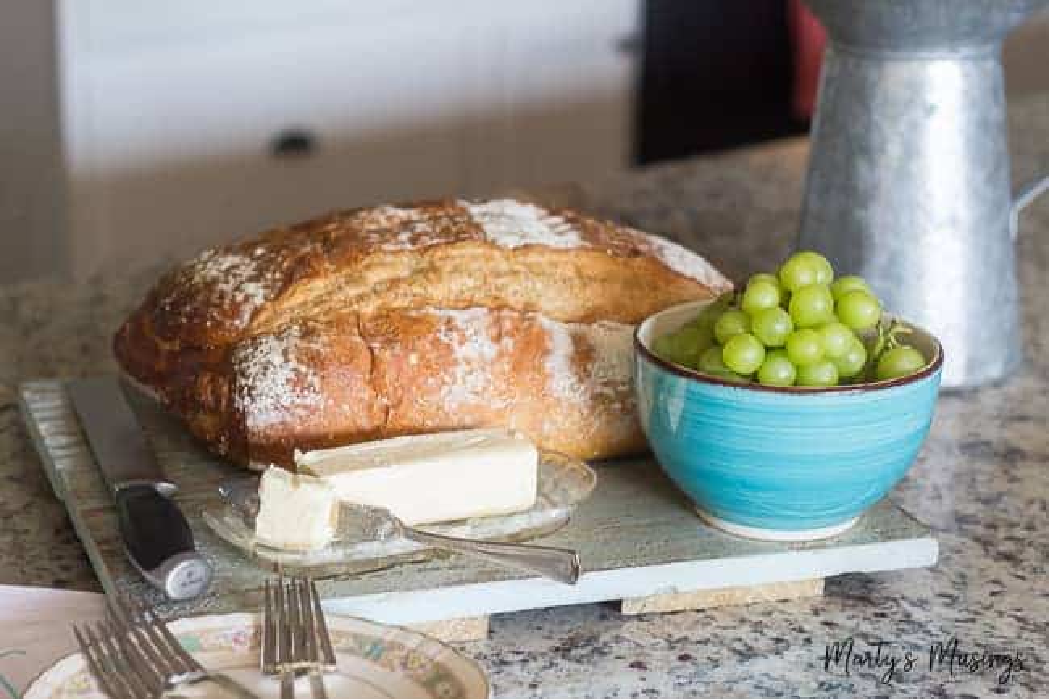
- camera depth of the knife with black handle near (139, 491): 117.2 centimeters
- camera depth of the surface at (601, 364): 125.5 centimeters
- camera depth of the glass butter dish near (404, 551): 113.1 centimeters
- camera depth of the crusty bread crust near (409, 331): 123.2 centimeters
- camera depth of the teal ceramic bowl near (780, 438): 113.5 centimeters
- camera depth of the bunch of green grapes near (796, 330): 113.7 centimeters
